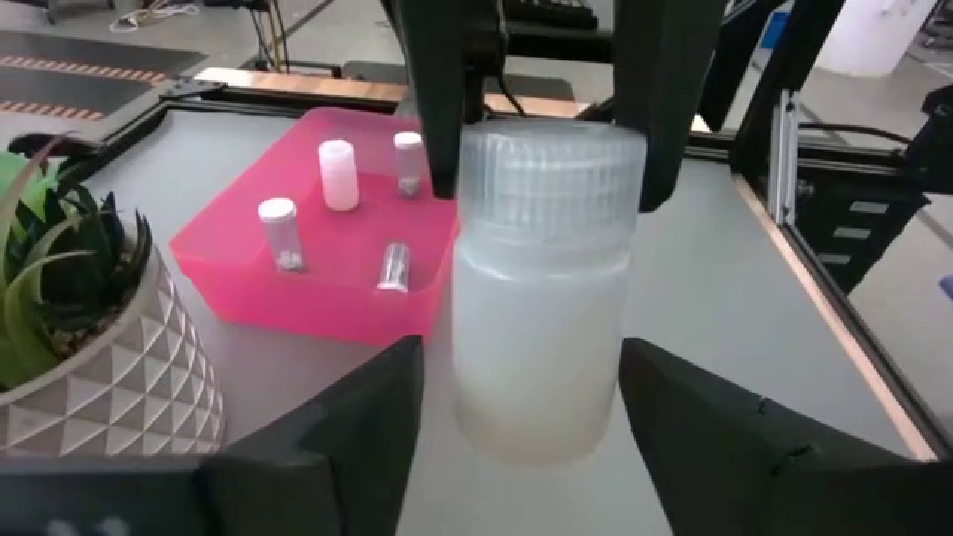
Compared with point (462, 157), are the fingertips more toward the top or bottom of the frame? bottom
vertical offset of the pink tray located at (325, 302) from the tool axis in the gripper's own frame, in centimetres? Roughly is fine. 7 centimetres down
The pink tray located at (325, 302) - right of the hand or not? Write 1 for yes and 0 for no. 0
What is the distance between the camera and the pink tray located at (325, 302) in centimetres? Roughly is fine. approx. 32 centimetres
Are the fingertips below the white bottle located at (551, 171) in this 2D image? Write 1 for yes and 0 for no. 1
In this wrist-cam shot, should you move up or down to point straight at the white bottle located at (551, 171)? up
